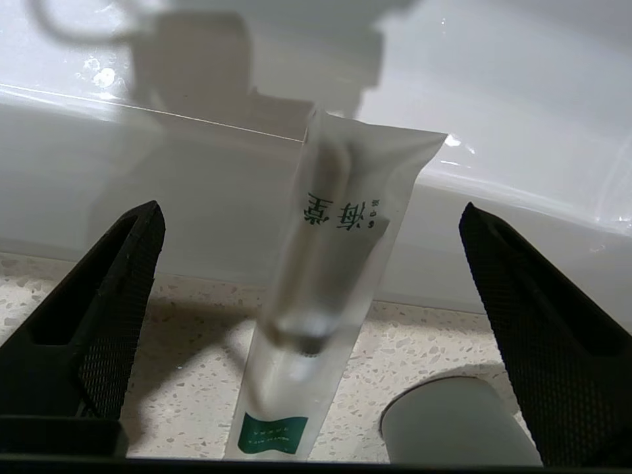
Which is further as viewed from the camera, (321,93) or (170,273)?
(321,93)

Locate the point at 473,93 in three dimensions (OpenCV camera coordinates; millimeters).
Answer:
(96, -89, 275)

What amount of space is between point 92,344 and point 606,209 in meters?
0.37

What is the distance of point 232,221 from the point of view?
19.3 cm

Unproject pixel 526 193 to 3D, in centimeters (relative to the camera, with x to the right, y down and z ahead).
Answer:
(14.9, -3.1, 31.9)

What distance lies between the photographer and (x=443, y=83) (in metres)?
0.27

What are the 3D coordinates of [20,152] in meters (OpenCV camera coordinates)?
(-0.130, -0.037, 0.177)

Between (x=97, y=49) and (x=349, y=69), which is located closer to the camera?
(x=97, y=49)

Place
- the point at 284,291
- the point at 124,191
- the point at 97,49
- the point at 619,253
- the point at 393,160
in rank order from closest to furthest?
the point at 393,160, the point at 284,291, the point at 124,191, the point at 97,49, the point at 619,253

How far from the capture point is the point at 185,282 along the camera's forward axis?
0.15 meters

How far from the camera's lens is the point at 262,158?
0.25 metres

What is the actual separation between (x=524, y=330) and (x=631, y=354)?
1.9cm

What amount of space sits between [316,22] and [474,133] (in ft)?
0.41

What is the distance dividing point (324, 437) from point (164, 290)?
0.415 ft

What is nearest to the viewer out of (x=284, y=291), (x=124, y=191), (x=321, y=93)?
(x=284, y=291)

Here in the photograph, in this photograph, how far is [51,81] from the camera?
0.21 metres

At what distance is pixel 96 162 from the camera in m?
0.19

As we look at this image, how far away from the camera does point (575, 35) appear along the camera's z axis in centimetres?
26.8

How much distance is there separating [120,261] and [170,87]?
16.9 centimetres

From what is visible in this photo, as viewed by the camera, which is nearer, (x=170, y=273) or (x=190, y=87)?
(x=170, y=273)

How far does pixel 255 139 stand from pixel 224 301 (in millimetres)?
129

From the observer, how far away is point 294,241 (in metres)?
0.13

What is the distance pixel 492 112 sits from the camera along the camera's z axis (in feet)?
0.93
